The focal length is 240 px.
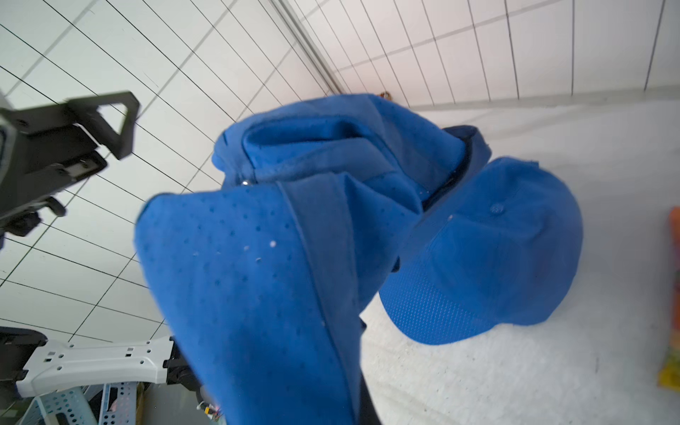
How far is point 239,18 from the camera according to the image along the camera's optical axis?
2.093ft

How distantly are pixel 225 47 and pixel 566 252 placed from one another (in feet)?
2.61

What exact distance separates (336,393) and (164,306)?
49 millimetres

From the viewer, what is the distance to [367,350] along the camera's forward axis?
38.5 cm

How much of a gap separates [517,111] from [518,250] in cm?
30.8

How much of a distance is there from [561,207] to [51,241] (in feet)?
3.10

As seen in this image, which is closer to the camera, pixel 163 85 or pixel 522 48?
pixel 522 48

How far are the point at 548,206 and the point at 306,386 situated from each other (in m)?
0.32

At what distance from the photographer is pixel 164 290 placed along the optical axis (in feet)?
0.20

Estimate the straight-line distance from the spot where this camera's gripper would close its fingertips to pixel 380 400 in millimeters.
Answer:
320

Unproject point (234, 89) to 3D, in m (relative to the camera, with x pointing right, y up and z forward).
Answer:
(-0.269, 0.325, 0.673)

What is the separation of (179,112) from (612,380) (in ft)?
2.82

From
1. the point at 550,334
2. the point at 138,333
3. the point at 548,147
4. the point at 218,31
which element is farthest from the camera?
the point at 138,333

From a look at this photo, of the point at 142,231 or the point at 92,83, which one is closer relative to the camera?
the point at 142,231

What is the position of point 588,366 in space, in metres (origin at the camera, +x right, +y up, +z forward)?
(0.258, -0.143, 0.237)

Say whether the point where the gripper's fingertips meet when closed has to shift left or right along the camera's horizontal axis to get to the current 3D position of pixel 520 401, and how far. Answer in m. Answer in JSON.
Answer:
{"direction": "right", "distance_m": 0.203}

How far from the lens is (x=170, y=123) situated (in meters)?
0.61

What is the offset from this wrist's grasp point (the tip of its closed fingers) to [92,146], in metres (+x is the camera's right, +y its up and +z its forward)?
(-0.227, 0.109, 0.131)

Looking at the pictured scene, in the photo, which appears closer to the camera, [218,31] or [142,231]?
[142,231]

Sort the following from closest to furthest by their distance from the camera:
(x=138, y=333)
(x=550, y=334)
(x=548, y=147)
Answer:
(x=550, y=334) → (x=548, y=147) → (x=138, y=333)

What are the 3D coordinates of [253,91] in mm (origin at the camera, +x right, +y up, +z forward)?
(-225, 331, 701)

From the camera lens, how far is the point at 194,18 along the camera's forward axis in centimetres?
58.9

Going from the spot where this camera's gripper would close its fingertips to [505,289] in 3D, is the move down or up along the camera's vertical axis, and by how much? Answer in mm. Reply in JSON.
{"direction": "down", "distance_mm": 29}

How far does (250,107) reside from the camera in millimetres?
707

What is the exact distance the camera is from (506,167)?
303 mm

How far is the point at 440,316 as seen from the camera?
0.33 metres

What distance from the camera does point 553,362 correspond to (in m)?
0.25
